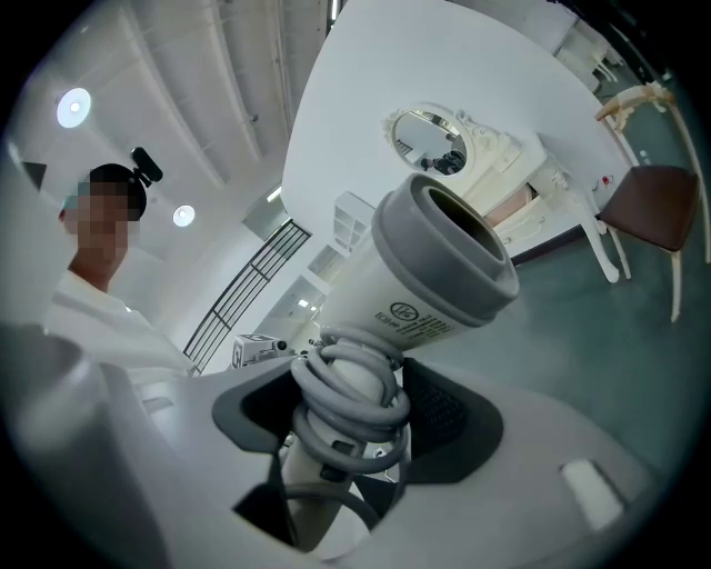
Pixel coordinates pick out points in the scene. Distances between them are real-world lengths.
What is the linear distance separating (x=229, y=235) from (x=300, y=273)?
2414 millimetres

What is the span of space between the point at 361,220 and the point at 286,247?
9.412ft

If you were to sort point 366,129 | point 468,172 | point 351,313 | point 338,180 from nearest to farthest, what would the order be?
point 351,313 → point 468,172 → point 366,129 → point 338,180

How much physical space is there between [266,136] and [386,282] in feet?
21.05

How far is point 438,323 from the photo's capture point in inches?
2.70

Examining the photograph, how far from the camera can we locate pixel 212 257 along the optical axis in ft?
12.20

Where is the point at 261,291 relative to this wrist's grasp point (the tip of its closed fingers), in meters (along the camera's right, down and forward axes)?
(-2.241, 0.266, 3.643)

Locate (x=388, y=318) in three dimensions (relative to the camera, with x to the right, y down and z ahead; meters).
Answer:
(0.016, 0.018, 0.075)

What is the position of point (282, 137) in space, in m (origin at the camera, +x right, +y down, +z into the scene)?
(-2.361, -4.668, 4.293)

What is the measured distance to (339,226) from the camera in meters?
2.32

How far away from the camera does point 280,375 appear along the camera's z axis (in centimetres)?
6.5

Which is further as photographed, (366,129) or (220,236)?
(220,236)

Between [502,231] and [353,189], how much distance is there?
173.0 centimetres

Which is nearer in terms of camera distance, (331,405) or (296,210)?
(331,405)

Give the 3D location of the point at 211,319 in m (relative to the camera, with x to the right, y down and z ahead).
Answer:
(-3.600, 1.034, 3.408)

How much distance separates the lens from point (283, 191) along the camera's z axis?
123.75 inches

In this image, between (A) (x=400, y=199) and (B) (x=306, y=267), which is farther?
(B) (x=306, y=267)

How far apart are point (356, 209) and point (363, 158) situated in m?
0.62

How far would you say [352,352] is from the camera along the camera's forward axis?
0.259 feet

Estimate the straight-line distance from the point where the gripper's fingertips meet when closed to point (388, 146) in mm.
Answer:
1577

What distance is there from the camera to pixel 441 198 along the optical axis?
76 mm

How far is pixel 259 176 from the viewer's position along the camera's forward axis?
427.7 centimetres

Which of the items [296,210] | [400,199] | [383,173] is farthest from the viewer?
[296,210]

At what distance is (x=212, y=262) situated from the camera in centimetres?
369.5

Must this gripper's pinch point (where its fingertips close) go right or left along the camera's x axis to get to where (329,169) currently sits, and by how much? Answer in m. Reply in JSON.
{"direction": "left", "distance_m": 0.303}

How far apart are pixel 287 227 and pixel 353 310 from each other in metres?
4.71

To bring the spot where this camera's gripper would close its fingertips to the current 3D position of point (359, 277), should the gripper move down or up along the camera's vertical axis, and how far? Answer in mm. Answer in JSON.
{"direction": "up", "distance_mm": 54}
